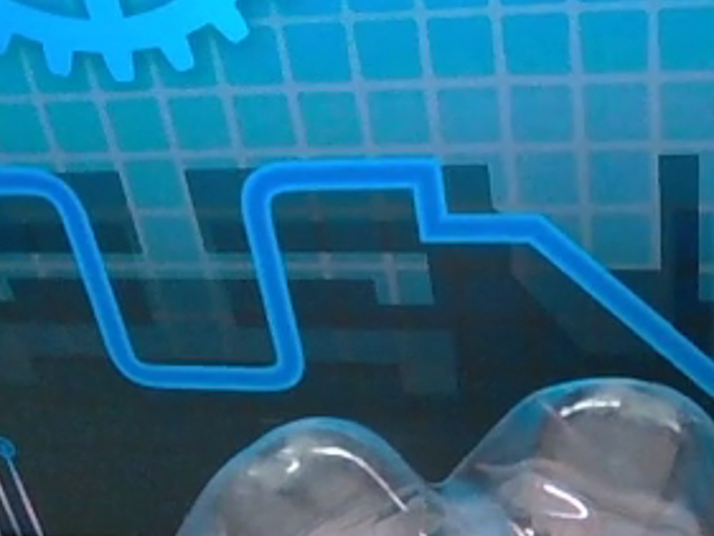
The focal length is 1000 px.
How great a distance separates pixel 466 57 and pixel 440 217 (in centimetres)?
9.0

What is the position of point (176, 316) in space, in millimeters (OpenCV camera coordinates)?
(-108, 30, 632)

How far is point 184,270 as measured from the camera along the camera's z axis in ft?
2.017

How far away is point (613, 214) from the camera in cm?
51.1

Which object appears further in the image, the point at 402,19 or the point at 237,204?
the point at 237,204

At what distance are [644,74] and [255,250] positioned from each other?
0.244 m

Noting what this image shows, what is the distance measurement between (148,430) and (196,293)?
122 millimetres

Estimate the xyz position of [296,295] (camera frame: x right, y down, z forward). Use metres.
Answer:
(-0.034, 0.017, 0.599)

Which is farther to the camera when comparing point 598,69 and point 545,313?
point 545,313

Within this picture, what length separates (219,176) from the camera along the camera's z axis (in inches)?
22.68

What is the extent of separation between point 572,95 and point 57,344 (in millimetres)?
375

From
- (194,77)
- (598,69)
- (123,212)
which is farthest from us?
(123,212)

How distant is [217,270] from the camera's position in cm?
60.7

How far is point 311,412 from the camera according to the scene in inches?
25.09

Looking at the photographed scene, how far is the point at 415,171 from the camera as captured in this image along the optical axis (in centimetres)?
53.6

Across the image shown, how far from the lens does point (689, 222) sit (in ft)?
1.638

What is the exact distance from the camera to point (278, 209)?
0.574 metres

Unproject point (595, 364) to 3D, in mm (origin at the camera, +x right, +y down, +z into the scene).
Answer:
(136, 55, 555)

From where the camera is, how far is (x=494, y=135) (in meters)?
0.512

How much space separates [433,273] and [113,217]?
19.3 cm

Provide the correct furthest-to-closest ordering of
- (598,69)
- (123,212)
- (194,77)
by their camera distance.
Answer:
(123,212), (194,77), (598,69)

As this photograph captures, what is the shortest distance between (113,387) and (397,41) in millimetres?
313
